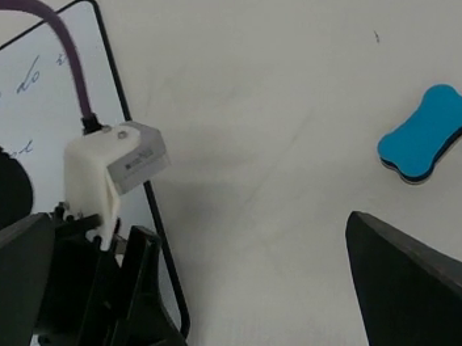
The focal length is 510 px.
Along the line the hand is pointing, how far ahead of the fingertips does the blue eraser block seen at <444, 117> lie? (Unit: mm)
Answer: 177 mm
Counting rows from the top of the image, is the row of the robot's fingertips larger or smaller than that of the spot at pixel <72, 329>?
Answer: smaller
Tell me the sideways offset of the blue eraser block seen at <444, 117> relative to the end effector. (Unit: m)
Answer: right: 0.174 m
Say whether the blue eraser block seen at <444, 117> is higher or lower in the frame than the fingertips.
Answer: higher
